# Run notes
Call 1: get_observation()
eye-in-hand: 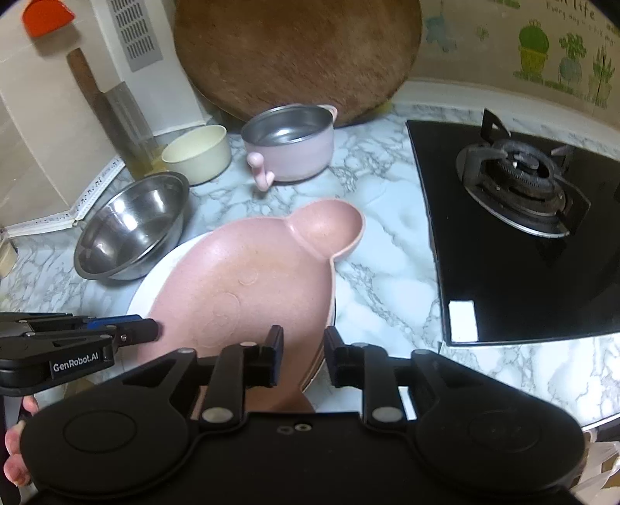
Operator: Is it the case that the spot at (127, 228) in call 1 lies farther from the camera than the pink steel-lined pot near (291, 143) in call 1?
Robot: yep
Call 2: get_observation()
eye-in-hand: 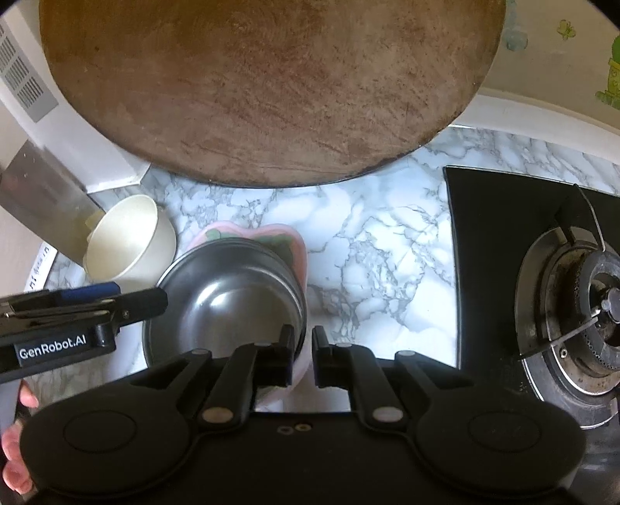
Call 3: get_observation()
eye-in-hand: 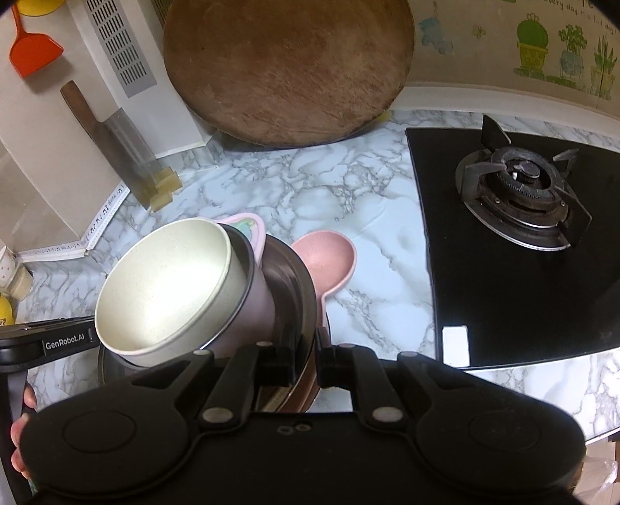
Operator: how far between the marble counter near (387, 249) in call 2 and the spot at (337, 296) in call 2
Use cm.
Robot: Measured in 3D, the distance from the marble counter near (387, 249) in call 2 to the spot at (337, 296) in call 2 is 6.4 cm.
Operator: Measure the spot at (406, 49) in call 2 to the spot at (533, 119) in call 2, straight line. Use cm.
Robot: A string stretched from the spot at (406, 49) in call 2 to the spot at (533, 119) in call 2 would measure 26.6 cm.
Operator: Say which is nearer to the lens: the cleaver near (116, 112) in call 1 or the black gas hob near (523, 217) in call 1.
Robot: The nearer to the camera, of the cleaver near (116, 112) in call 1 and the black gas hob near (523, 217) in call 1, is the black gas hob.
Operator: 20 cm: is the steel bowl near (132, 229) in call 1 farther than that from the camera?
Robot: yep
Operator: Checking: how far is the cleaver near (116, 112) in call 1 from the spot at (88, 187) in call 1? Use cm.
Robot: The segment joining the cleaver near (116, 112) in call 1 and the spot at (88, 187) in call 1 has a length of 14.4 cm.
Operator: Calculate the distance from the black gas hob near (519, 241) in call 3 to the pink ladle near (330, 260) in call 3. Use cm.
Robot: The distance separating the black gas hob near (519, 241) in call 3 and the pink ladle near (330, 260) in call 3 is roughly 22.5 cm.
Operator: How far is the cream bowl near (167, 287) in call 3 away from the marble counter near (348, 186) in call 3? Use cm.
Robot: The Euclidean distance from the cream bowl near (167, 287) in call 3 to the marble counter near (348, 186) in call 3 measures 28.6 cm.
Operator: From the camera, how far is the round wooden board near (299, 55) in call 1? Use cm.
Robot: The scene depth at the round wooden board near (299, 55) in call 1 is 35.2 cm.
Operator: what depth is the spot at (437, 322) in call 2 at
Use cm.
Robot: The spot at (437, 322) in call 2 sits 21.8 cm from the camera.
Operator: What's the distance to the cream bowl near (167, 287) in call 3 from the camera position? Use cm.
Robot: Measured from the camera, the cream bowl near (167, 287) in call 3 is 19.1 cm away.
